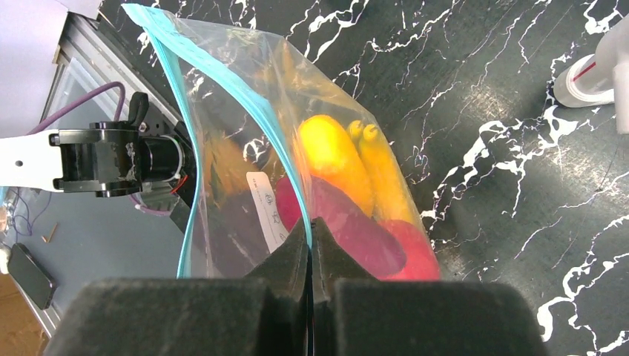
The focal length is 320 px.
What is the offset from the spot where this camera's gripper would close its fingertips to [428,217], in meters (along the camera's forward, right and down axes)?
(0.179, 0.118, 0.018)

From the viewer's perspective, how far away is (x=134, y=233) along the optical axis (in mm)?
524

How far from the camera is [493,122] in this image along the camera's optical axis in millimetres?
296

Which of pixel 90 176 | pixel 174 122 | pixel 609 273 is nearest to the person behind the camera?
pixel 609 273

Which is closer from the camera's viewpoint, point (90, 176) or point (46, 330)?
point (90, 176)

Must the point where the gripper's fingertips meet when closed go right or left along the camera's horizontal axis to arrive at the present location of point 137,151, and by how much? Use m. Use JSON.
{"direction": "left", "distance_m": 0.202}

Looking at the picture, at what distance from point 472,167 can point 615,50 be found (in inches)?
6.45

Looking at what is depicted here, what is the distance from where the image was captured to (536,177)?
0.286 m

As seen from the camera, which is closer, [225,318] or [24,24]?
[225,318]

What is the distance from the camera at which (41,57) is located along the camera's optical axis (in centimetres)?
54.6

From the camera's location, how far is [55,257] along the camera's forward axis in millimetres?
632

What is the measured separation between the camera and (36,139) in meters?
0.322

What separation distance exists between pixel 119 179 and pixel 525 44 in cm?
41.9

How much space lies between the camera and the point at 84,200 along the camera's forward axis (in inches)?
22.65

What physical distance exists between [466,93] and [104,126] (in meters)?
0.372

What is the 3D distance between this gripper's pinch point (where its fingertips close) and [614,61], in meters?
0.163

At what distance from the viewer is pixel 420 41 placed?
31.6cm

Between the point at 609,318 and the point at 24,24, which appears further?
the point at 24,24

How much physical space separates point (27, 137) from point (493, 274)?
1.581ft

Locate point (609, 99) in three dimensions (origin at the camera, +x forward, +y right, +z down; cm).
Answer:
(22.9, 21.2, -5.9)

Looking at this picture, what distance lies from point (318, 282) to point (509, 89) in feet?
0.966

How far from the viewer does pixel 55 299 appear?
646 millimetres

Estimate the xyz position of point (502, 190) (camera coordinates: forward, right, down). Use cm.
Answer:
(29.8, 17.5, 0.8)

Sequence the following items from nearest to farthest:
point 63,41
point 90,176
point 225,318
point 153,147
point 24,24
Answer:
point 225,318 < point 90,176 < point 153,147 < point 24,24 < point 63,41

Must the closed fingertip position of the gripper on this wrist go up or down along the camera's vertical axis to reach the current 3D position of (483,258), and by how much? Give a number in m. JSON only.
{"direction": "down", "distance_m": 0.056}

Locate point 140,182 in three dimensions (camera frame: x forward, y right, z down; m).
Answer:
(0.373, -0.204, 0.002)

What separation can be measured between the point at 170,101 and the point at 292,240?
1.422 feet
